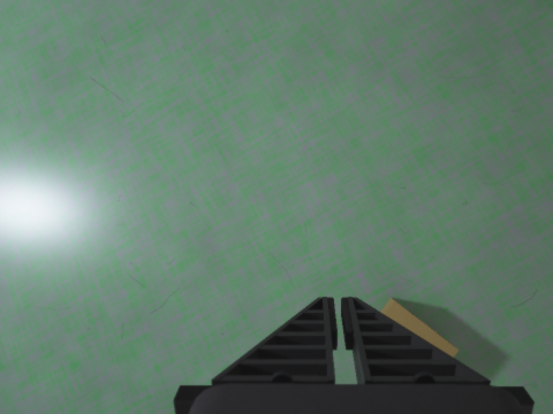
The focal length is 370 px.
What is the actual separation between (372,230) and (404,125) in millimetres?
83

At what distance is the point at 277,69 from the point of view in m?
0.30

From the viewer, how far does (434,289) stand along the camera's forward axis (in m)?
0.25

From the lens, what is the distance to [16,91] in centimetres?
35.2

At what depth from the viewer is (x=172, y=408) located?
28.1 cm

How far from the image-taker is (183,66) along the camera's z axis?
1.054 ft

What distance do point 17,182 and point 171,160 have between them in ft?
0.46

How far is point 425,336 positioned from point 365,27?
9.31 inches

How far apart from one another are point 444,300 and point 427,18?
21.6 centimetres

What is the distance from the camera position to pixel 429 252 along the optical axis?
259 mm

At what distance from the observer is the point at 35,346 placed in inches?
12.25

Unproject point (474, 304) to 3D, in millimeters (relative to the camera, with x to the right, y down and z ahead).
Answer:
(137, 67, 248)

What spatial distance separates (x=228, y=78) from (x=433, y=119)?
6.58 inches

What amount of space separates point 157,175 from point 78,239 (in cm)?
8.3

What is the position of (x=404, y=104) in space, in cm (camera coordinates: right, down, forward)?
(9.8, -7.9, 27.8)

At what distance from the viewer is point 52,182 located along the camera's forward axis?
1.085ft

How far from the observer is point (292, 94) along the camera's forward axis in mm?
298

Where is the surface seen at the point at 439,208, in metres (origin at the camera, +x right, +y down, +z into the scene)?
(0.118, 0.001, 0.261)
